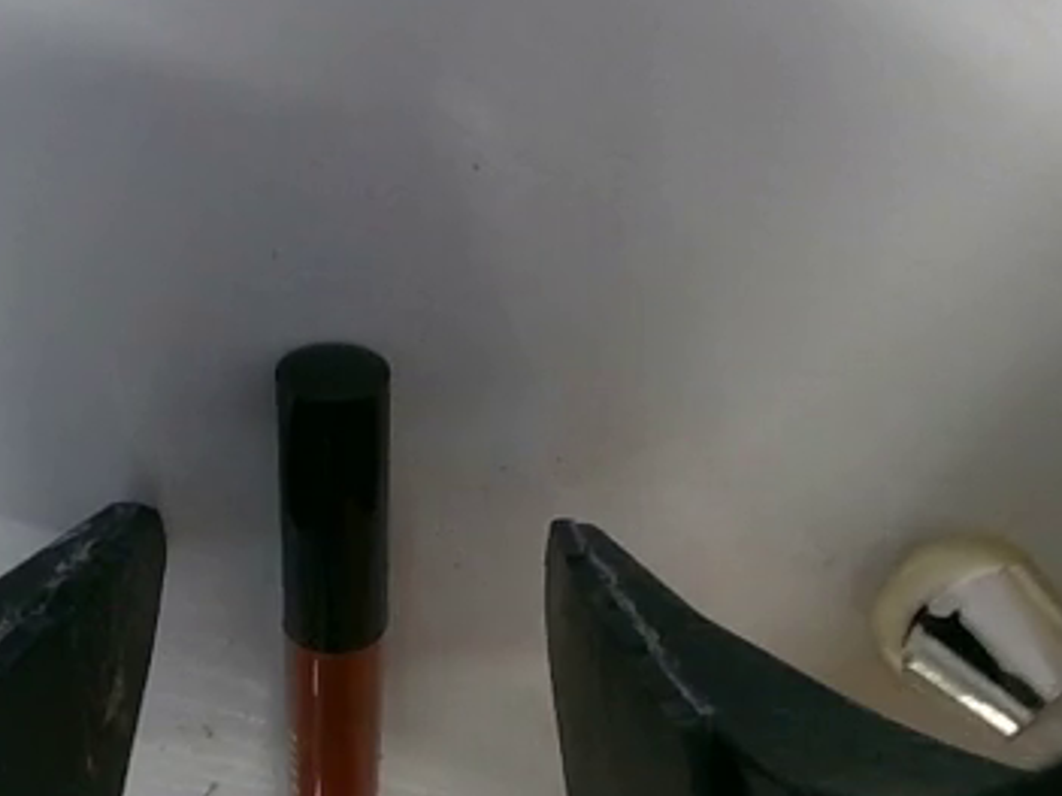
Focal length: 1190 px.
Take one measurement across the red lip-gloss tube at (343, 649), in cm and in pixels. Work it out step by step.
Actual size ≈ 1.2 cm
Edge pixels: (288, 649), (379, 649)
Size in the image = 379 - 288 = 91 px
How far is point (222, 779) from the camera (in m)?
0.18
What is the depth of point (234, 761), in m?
0.18
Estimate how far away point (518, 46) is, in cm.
12.7
